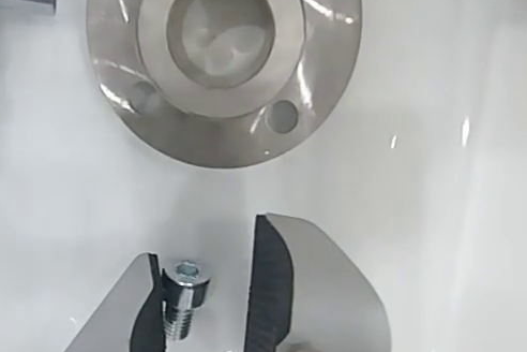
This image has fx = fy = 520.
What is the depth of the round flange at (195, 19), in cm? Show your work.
True span ≈ 6.1 cm
Opposite edges: (87, 19), (361, 19)
Span in the image = 361 - 87 = 274 px
Distance from the camera = focal length × true span / span in the image = 520 × 6.1 / 274 = 11.6 cm
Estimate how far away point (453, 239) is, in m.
0.14
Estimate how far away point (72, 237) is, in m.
0.14
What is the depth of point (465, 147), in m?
0.12
